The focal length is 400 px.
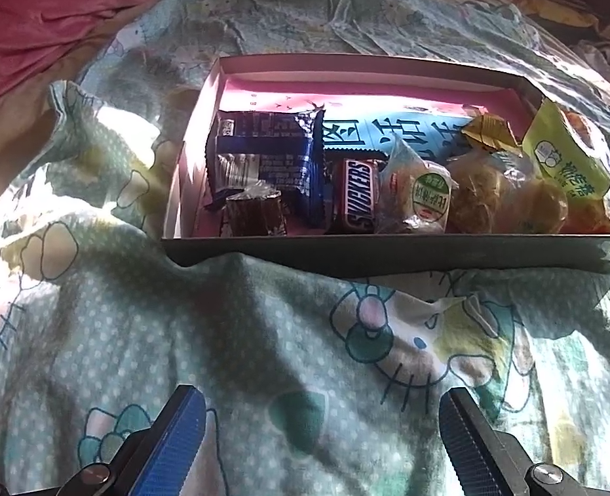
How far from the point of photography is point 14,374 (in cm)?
15.8

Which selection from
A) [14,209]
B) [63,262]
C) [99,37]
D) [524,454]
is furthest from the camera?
[99,37]

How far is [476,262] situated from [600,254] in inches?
3.61

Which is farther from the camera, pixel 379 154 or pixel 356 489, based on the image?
pixel 379 154

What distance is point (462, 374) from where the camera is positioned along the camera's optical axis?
0.570 ft

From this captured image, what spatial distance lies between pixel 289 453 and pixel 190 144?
19.1cm

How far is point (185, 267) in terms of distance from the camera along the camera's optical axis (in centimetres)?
18.9

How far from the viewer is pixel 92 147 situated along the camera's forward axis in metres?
0.276

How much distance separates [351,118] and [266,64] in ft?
0.321

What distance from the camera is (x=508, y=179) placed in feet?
0.701

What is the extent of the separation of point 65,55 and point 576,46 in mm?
1692

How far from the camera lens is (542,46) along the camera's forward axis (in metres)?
0.562

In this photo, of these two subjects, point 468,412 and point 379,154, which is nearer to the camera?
point 468,412

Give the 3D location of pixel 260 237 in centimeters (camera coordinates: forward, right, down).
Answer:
(18.2, -2.0, -0.5)

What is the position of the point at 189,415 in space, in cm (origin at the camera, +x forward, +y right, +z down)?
(10.1, -3.2, 4.5)

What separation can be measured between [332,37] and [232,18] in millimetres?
159

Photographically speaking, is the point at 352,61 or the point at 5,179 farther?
the point at 352,61

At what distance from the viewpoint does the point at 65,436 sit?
0.465 ft

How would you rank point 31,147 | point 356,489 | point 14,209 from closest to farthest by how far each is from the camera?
point 356,489 → point 14,209 → point 31,147

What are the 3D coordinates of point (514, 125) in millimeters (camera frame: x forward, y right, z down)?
(319, 186, -115)

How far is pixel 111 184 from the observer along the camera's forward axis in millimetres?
261

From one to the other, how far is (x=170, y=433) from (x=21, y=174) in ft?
0.905

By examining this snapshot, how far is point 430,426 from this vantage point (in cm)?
15.7
